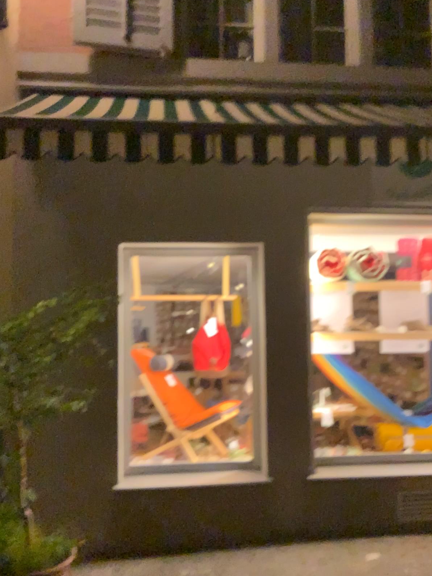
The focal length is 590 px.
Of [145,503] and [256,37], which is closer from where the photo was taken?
[145,503]

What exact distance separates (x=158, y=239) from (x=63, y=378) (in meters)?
1.20

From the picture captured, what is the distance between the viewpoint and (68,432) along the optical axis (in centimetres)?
422

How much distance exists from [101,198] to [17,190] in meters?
0.60

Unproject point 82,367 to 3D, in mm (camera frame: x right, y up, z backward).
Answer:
(-945, -563, -4182)

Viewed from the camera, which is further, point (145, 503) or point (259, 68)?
point (259, 68)

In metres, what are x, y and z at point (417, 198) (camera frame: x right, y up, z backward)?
(1.60, 0.71, -4.61)

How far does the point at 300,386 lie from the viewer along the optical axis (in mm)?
4444

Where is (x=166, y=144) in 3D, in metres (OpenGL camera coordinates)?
(-0.26, 0.77, -3.15)

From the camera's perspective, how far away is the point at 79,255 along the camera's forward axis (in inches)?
170

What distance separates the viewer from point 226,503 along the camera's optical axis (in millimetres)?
4277

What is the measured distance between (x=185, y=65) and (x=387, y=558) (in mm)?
3792

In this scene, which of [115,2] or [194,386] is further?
[194,386]

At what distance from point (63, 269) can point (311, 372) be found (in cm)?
198

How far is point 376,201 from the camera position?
4562 millimetres

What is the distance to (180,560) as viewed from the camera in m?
3.95

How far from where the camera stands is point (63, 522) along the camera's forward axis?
4084 mm

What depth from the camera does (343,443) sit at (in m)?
4.47

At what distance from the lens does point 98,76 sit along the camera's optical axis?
4407 mm

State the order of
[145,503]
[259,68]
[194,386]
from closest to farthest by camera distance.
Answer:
[145,503], [259,68], [194,386]

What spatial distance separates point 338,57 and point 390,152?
1.88 meters

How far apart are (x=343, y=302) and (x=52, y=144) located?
2826 millimetres

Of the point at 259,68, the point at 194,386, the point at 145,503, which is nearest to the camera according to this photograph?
the point at 145,503
